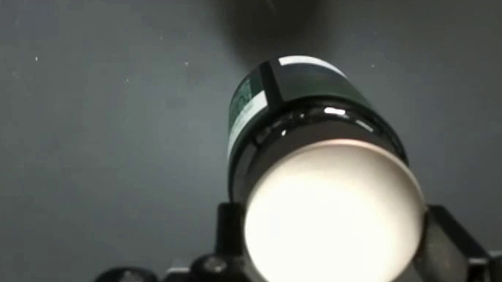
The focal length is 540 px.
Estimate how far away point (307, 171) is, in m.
0.152
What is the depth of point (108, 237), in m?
0.392
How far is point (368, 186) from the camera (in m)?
0.153
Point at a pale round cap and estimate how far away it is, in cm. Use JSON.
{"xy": [336, 203], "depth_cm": 15.5}
